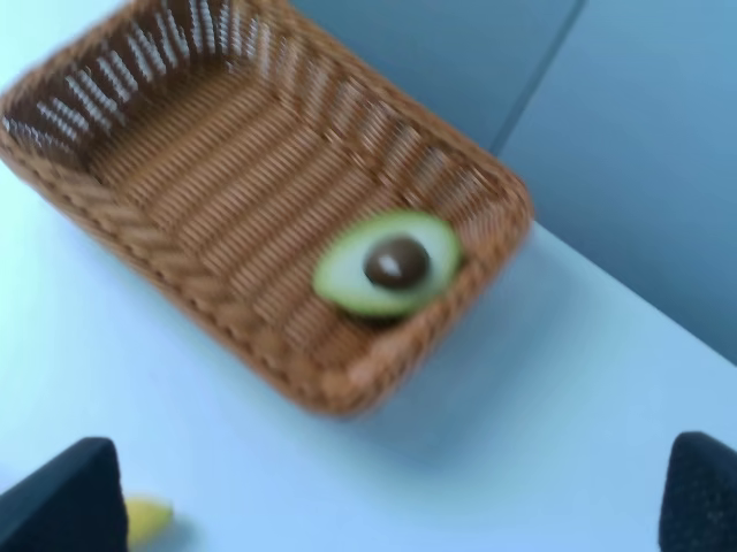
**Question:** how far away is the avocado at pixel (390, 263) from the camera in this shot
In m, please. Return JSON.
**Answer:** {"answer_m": 0.403}

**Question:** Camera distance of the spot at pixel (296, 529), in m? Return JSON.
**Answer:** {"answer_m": 0.409}

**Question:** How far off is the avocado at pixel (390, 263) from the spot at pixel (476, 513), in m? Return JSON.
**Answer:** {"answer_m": 0.160}

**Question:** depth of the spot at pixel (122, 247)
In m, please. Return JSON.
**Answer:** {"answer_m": 0.392}

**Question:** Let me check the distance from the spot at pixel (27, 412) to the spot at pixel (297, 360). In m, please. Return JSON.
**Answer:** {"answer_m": 0.161}

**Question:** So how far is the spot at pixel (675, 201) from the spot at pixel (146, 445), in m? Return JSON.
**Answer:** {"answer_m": 0.398}

